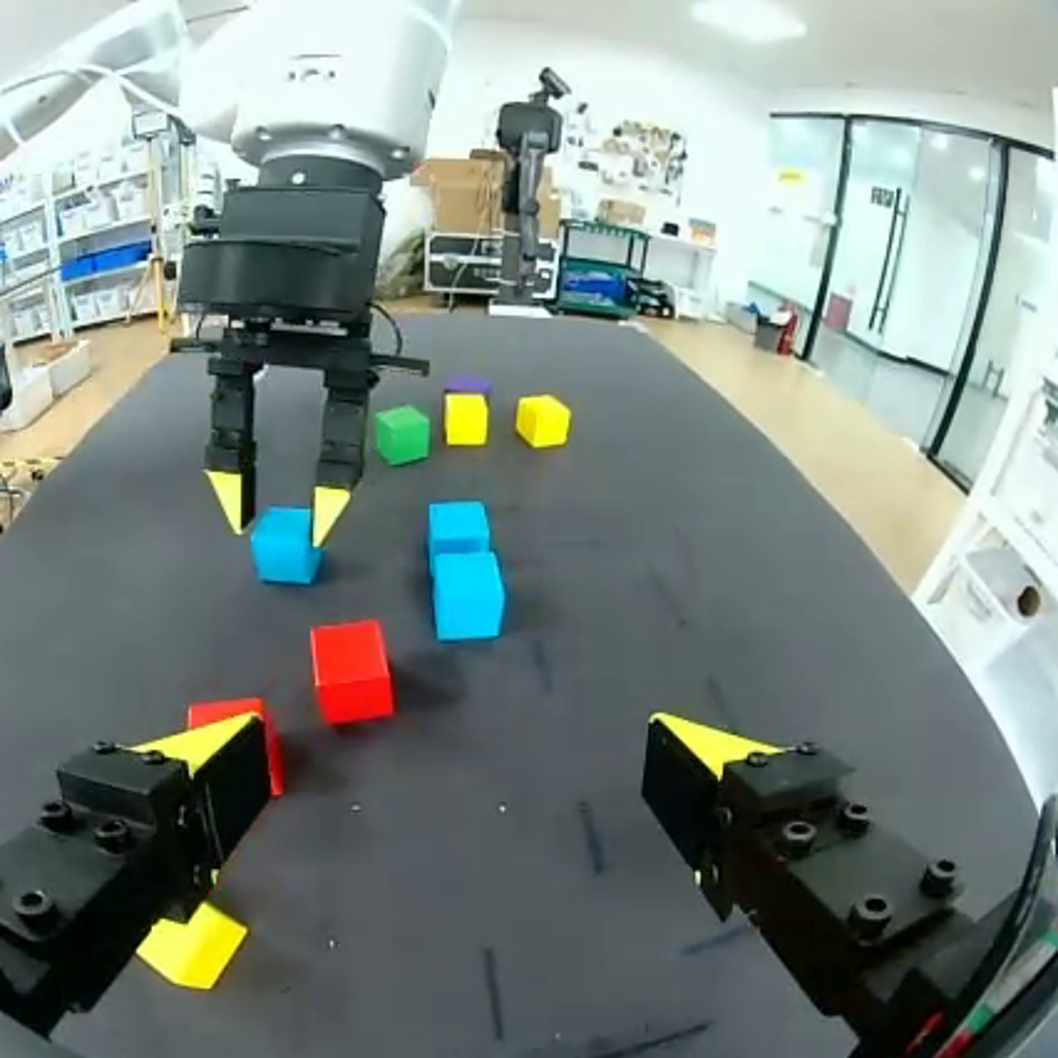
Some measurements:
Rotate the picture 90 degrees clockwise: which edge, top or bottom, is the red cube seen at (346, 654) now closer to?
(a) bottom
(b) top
b
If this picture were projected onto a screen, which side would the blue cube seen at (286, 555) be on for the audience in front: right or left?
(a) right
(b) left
b
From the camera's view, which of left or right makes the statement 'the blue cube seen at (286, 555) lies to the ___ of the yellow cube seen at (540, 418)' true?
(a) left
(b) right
a
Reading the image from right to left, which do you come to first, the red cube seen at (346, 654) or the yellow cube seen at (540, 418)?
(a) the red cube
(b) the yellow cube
b
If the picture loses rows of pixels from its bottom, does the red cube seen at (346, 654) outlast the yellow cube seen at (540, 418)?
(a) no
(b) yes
a
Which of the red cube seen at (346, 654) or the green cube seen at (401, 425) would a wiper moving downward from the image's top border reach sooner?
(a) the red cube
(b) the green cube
b
